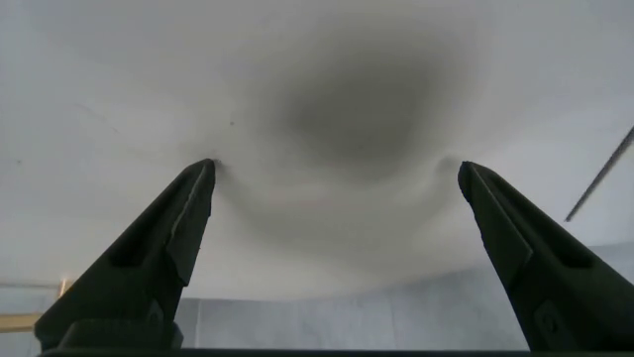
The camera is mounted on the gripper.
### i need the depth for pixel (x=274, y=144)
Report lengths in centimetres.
16.0 cm.

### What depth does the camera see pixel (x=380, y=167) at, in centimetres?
18.6 cm.

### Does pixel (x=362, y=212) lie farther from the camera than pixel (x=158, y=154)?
Yes.

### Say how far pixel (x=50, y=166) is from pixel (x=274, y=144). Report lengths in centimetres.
11.2 cm.

